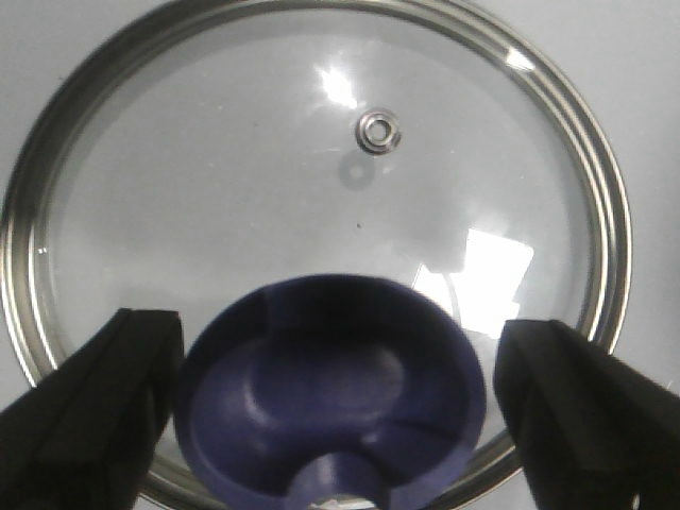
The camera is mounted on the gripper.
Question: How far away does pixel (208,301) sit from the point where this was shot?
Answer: 15.6 cm

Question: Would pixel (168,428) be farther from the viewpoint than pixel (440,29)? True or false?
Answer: True

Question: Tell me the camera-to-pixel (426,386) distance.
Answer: 10.0 cm

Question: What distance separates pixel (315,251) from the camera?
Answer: 15.4 cm

